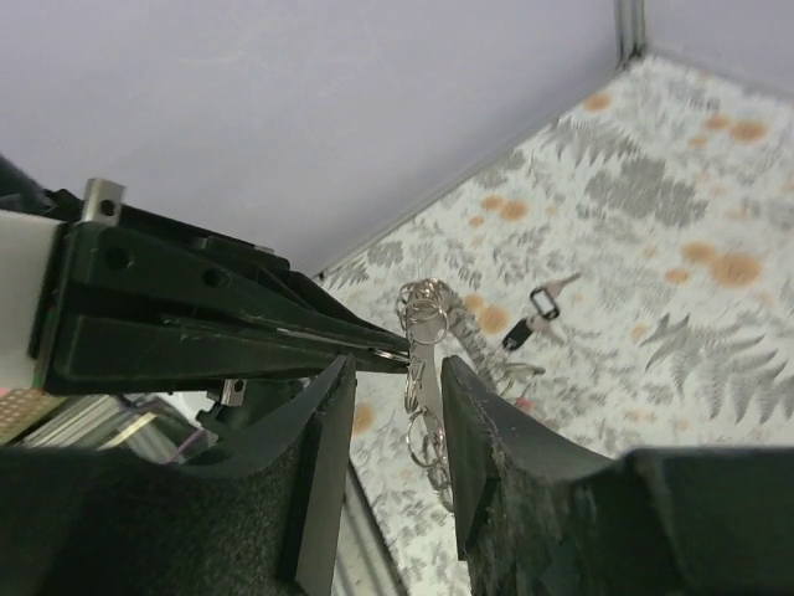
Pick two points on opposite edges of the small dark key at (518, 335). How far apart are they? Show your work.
Real size ≈ 3.9 cm
Edge pixels: (506, 350), (527, 325)
Size in pixels = sqrt((527 - 506)^2 + (350 - 325)^2) = 33 px
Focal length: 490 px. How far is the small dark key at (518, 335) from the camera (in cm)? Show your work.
Depth = focal length * real size / size in pixels = 490 * 3.9 / 33 = 57.9 cm
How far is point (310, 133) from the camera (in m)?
0.68
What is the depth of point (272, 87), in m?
0.63
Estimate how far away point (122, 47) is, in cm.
53.6
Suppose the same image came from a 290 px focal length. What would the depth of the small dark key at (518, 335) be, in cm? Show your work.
Depth = focal length * real size / size in pixels = 290 * 3.9 / 33 = 34.3 cm
